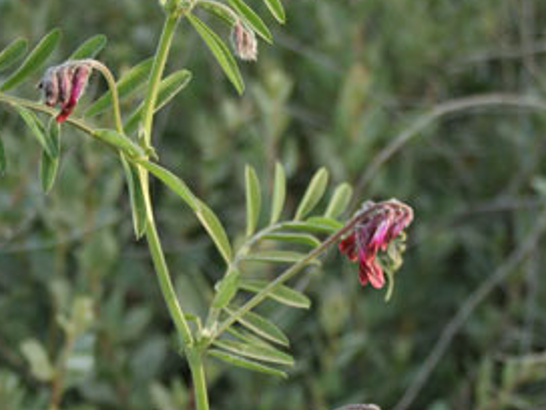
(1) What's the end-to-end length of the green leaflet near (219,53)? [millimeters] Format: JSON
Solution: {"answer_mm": 23}
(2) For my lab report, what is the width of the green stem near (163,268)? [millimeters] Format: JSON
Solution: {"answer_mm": 3}
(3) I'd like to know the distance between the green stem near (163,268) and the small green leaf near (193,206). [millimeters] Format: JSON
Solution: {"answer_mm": 16}
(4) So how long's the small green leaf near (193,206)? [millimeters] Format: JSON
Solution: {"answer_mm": 31}
